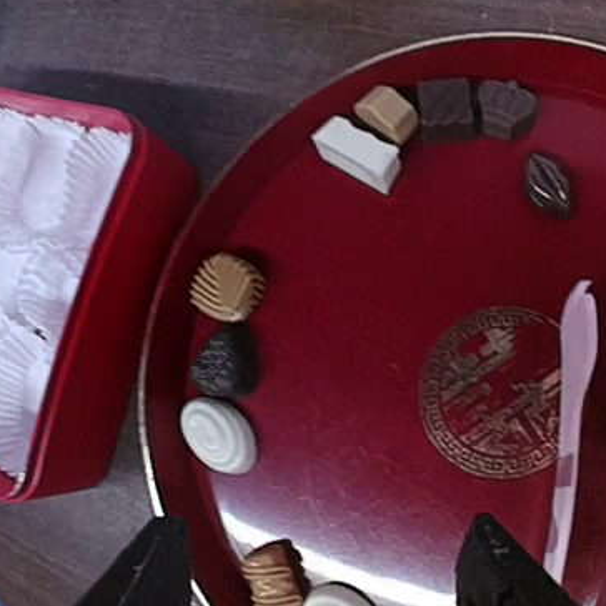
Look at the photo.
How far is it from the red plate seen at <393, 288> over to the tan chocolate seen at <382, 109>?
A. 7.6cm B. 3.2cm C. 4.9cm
A. 7.6cm
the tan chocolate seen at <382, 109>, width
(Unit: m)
0.018m.
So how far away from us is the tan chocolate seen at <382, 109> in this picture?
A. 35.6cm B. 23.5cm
B. 23.5cm
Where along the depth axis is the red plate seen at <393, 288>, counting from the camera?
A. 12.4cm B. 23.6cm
B. 23.6cm
